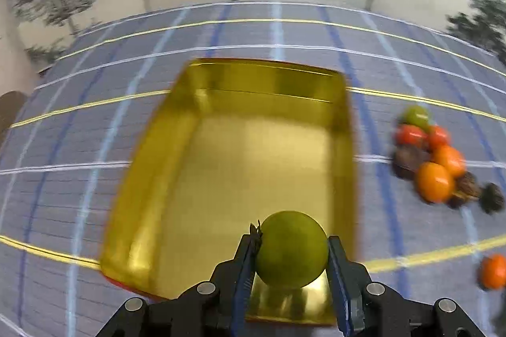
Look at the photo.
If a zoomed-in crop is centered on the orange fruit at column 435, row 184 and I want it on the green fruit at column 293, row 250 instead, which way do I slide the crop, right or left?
left

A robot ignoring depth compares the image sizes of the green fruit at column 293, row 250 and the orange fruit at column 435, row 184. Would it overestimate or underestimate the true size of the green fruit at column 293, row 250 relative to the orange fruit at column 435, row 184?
overestimate

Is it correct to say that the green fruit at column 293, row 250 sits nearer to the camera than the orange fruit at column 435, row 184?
yes

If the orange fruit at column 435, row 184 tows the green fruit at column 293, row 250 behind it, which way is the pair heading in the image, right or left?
right

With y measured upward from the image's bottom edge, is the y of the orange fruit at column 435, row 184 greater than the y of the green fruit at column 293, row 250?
yes

